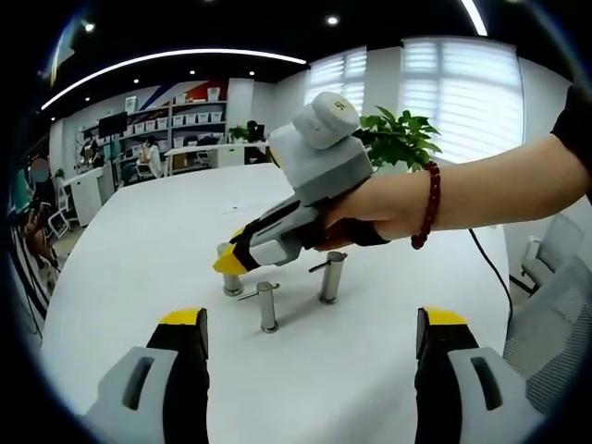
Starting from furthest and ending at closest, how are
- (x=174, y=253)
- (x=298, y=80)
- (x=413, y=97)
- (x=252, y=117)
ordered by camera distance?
(x=252, y=117) → (x=298, y=80) → (x=413, y=97) → (x=174, y=253)

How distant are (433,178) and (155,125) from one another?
5.477 m

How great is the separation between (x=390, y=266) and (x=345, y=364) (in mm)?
189

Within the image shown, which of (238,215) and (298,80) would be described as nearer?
(238,215)

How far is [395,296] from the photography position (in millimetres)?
235

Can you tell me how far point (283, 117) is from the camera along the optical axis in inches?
185.19

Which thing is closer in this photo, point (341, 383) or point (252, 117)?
point (341, 383)

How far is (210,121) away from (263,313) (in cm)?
531.4

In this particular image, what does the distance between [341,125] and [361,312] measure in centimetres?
19.9

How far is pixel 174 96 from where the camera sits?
130.85 inches

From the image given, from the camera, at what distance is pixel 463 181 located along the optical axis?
0.118 metres

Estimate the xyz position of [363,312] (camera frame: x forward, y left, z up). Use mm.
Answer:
(212, -66, -104)

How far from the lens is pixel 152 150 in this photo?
106.34 inches

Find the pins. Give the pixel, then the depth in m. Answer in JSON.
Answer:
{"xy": [269, 306], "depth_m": 0.165}

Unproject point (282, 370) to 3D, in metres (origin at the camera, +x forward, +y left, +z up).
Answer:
(0.141, 0.023, -0.132)

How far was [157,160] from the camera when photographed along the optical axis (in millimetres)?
2832

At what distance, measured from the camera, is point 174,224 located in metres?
0.361

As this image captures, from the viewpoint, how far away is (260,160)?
12.487 feet
